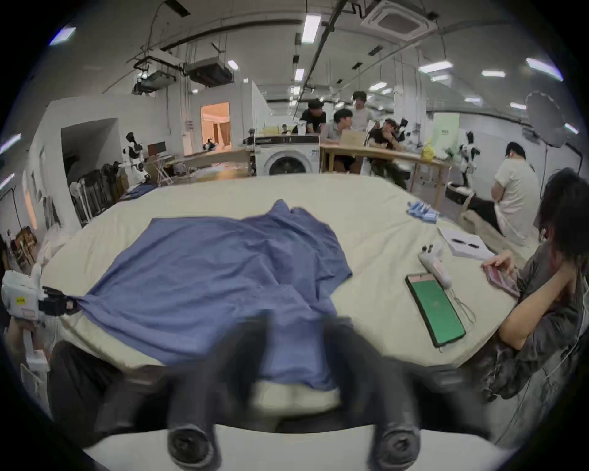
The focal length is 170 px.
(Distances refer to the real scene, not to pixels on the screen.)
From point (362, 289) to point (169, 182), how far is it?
17.678 ft

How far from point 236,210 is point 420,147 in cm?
454.2

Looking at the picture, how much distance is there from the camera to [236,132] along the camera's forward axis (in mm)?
5294

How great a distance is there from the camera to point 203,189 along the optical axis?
0.897 m

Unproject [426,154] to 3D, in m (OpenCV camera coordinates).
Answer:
(1.490, -0.925, 1.462)

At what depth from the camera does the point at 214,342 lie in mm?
206

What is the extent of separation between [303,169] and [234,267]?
4.666ft

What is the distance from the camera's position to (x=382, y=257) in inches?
14.40

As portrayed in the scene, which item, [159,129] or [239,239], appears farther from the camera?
[159,129]

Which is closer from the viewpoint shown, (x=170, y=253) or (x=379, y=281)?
(x=379, y=281)

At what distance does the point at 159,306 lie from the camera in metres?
0.241

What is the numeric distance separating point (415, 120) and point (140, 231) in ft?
23.810

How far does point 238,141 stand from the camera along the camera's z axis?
5.476 metres

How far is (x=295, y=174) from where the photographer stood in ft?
3.649

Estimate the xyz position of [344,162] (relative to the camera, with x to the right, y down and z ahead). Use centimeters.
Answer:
(64.7, -94.7, 208.4)

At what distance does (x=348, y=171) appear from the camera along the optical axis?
2115mm

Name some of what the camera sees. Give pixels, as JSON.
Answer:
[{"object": "person", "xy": [557, 270]}]
